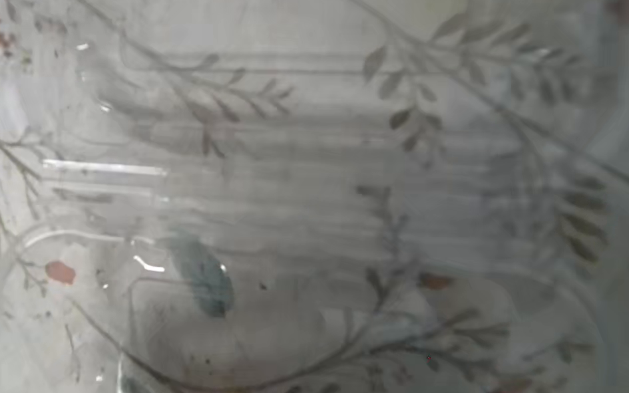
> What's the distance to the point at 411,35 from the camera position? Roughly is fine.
Approx. 10 cm.
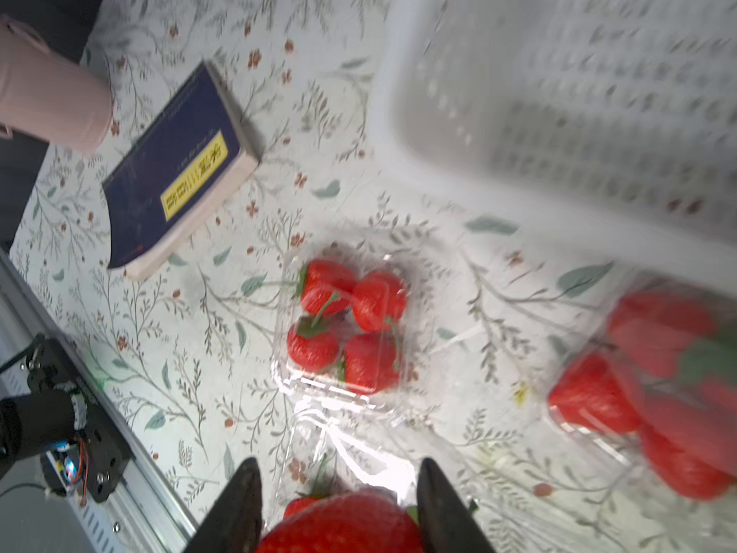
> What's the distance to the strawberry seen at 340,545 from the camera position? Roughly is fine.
Approx. 6 cm.
